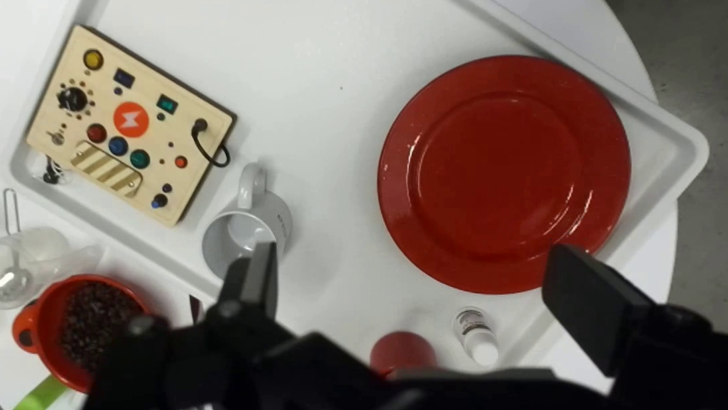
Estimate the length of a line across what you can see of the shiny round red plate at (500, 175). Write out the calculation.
True size: about 26.2 cm
Edge pixels: (393, 240), (612, 106)
Size in pixels = sqrt((612 - 393)^2 + (240 - 106)^2) = 257 px
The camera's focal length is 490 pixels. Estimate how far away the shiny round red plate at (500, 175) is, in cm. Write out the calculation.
Depth = focal length * true size / size in pixels = 490 * 26.2 / 257 = 50.0 cm
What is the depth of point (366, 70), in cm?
54.4
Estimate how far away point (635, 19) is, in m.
1.26
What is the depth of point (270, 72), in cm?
55.5
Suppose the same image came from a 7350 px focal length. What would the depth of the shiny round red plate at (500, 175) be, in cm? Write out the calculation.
Depth = focal length * true size / size in pixels = 7350 * 26.2 / 257 = 749.3 cm
